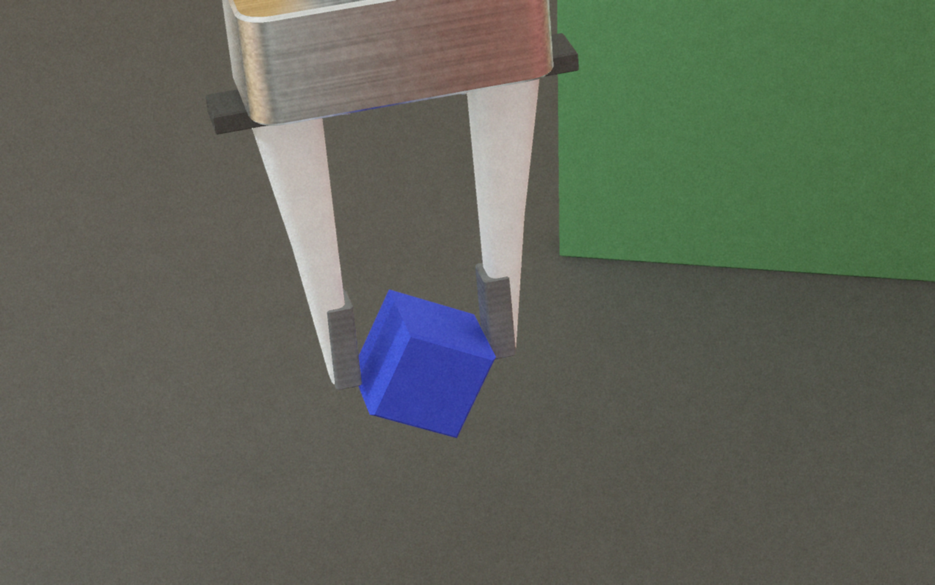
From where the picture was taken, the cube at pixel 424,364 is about 0.74 meters away.
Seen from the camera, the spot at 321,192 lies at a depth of 0.72 meters.
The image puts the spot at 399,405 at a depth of 0.75 meters.
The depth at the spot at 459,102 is 2.71 meters.
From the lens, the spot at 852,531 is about 2.09 meters away.
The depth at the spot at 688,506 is 2.13 meters.
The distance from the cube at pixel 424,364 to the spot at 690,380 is 1.55 meters.
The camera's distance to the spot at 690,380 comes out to 2.28 meters.
